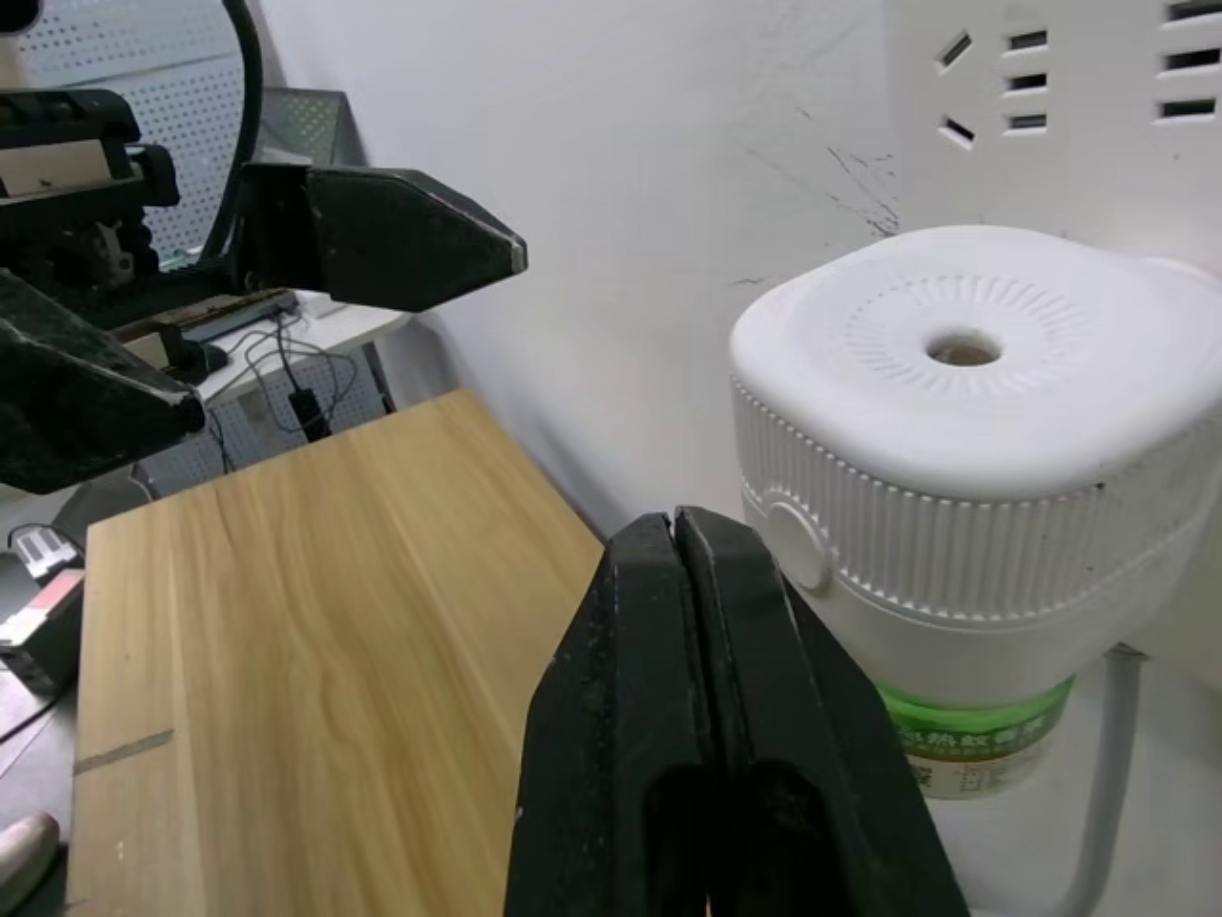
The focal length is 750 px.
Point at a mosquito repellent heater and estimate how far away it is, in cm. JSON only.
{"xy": [978, 409], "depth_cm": 8.7}
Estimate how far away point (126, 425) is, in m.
0.093
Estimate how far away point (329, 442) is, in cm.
59.5
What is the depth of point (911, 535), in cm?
8.8
